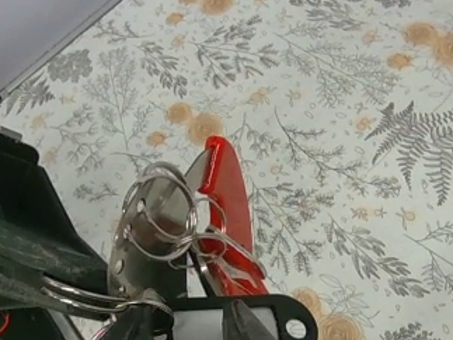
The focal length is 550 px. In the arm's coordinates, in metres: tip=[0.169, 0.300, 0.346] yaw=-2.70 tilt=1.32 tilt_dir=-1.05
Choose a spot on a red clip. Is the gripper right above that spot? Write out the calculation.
Red clip: at (234, 270)
Going straight down, the gripper lands at: (191, 311)
Gap right in the image ≈ 0.009 m
Gap up in the image ≈ 0.018 m
Image right, in the arm's axes = (cos(yaw), sin(yaw)) = (cos(-2.70), sin(-2.70)) = (-0.904, -0.427)
Image up, in the arm's axes = (-sin(yaw), cos(yaw)) = (0.427, -0.904)
Move = gap right * image right + gap up * image up = 0.009 * (-0.904, -0.427) + 0.018 * (0.427, -0.904) = (0.000, -0.020) m
Goal = tip + move = (0.169, 0.300) + (0.000, -0.020) = (0.169, 0.280) m
Distance to move = sqrt(0.000^2 + (-0.020)^2) = 0.02000 m
Lined up (within 0.02 m)? 0.02000 >= 0.02, so no
